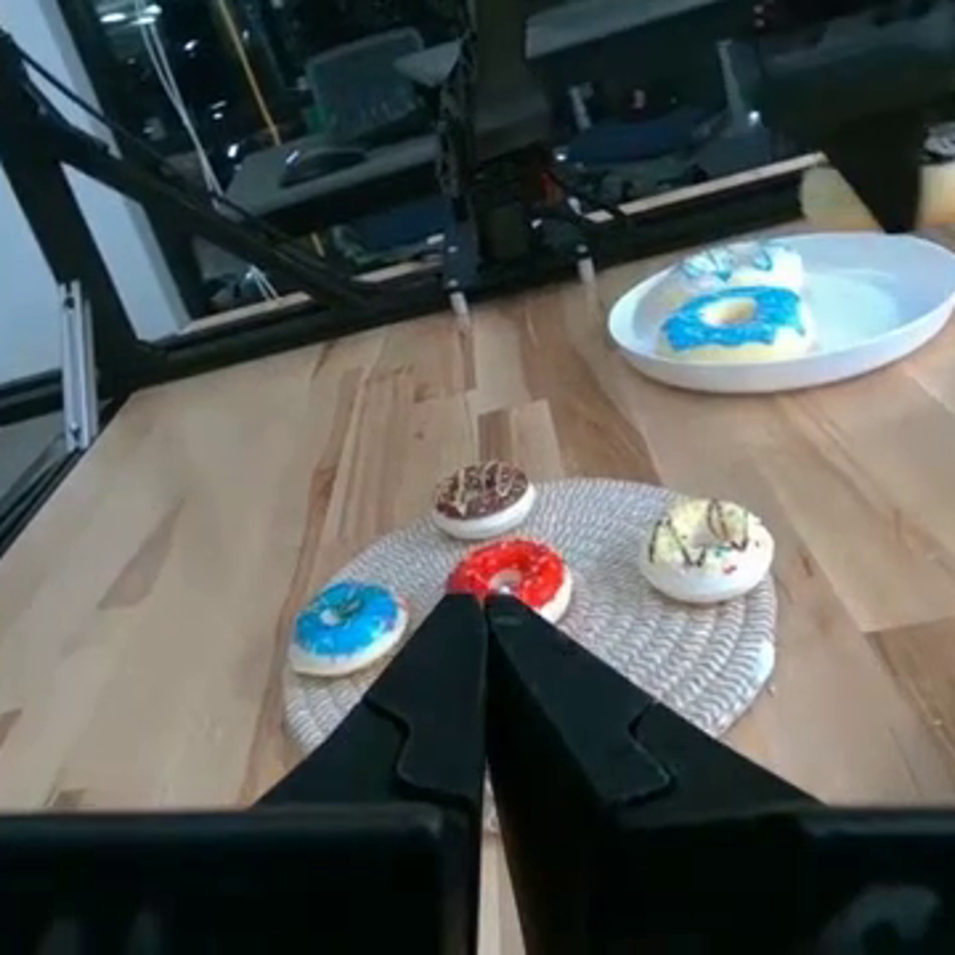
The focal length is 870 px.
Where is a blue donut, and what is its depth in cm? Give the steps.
Location: (691, 332)
Edges: (663, 323), (798, 311)
Span in the image = sqrt((798 - 663)^2 + (323 - 311)^2) = 136 px
Physical span ≈ 7.0 cm
Depth = focal length * physical span / span in the image = 870 * 7.0 / 136 = 44.8 cm
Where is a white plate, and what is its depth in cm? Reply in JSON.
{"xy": [884, 279], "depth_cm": 51.4}
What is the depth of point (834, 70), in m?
0.256
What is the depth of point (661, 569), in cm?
32.0
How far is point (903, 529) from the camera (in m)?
0.324
